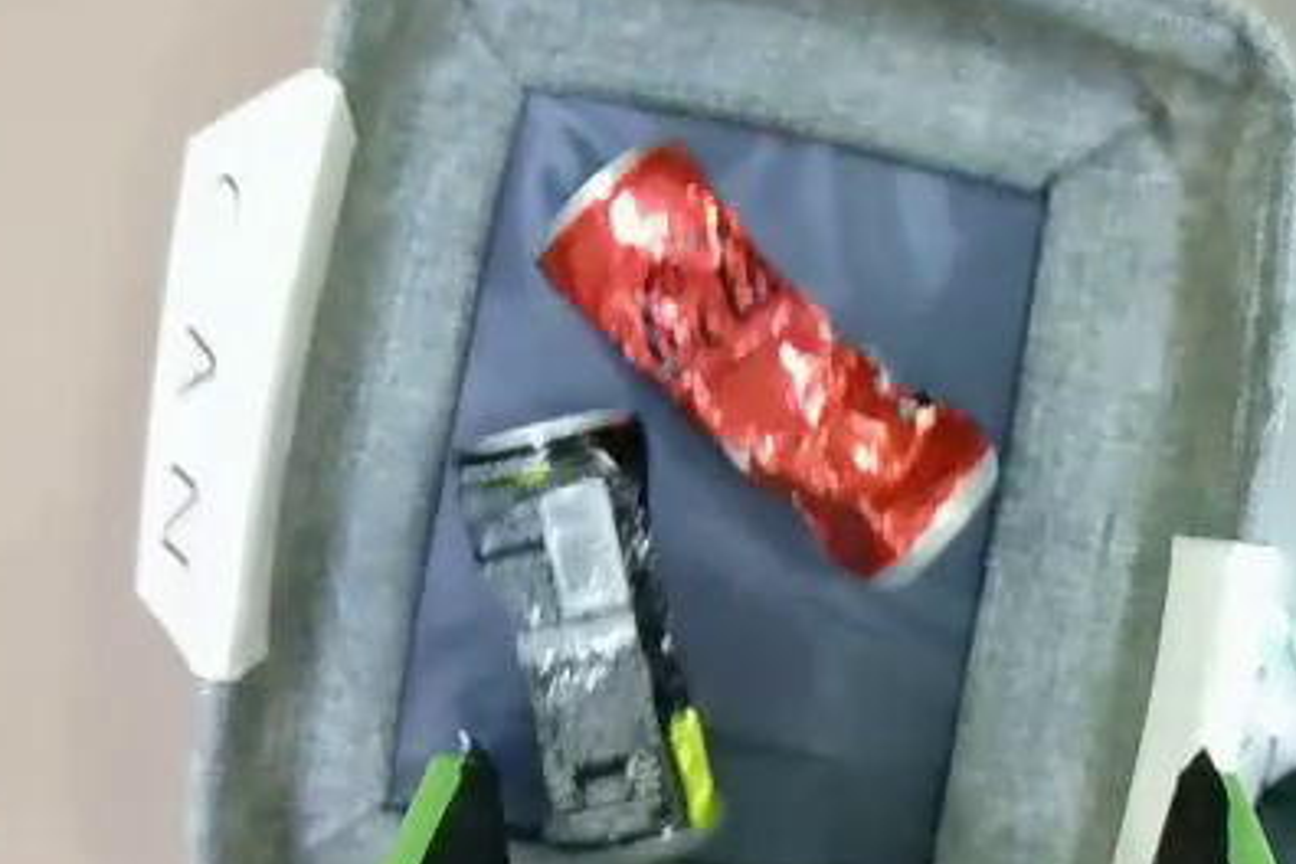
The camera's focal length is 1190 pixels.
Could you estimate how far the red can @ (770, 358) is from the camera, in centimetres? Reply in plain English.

Relative to the camera, the red can @ (770, 358) sits at a depth of 29.4 centimetres.

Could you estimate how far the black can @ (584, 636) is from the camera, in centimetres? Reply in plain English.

Relative to the camera, the black can @ (584, 636) sits at a depth of 28.5 centimetres.

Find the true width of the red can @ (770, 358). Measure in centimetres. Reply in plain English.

From the image, the width of the red can @ (770, 358) is estimated at 4.4 centimetres.

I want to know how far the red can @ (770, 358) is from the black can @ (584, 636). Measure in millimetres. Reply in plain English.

Going straight from the red can @ (770, 358) to the black can @ (584, 636) covers 82 millimetres.

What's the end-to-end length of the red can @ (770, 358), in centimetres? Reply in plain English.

The overall length of the red can @ (770, 358) works out to 12.6 centimetres.

